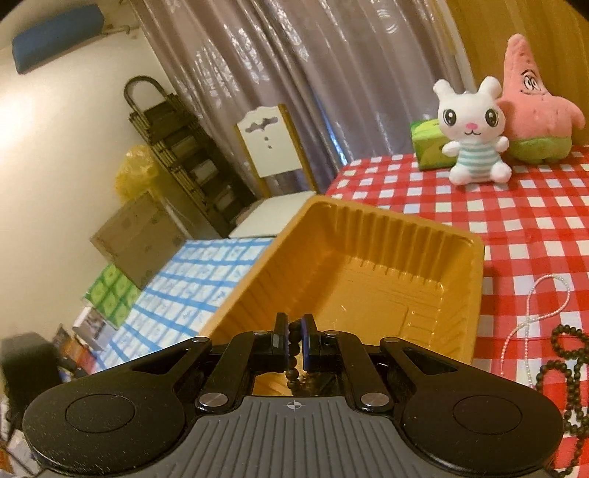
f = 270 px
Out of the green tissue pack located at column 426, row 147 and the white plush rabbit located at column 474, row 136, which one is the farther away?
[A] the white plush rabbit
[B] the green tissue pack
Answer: B
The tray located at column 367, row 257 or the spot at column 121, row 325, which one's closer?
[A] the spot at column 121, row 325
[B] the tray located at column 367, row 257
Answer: B
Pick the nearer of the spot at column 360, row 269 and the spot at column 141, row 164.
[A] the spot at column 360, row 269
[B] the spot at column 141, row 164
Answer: A
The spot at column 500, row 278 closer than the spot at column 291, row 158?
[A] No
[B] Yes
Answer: B
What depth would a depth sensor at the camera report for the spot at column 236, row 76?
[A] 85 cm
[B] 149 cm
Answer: B
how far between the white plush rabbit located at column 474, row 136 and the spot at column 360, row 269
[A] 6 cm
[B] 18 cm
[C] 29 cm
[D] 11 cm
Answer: C
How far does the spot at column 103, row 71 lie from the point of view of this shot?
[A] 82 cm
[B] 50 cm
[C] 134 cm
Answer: C
